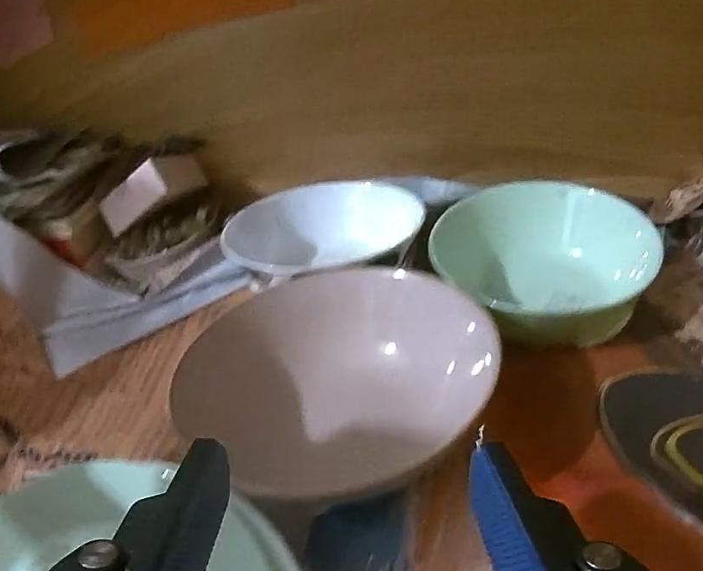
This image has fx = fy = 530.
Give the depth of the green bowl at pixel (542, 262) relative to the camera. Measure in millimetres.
About 357 millimetres.
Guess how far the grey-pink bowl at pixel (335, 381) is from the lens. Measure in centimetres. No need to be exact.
30 centimetres, roughly.
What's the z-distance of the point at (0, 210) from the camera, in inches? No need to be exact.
The depth is 15 inches.
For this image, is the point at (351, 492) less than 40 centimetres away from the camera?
Yes
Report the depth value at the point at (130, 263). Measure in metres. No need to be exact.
Approximately 0.41 metres.
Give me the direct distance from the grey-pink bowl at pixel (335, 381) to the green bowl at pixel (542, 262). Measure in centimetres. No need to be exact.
Best guess: 17 centimetres.
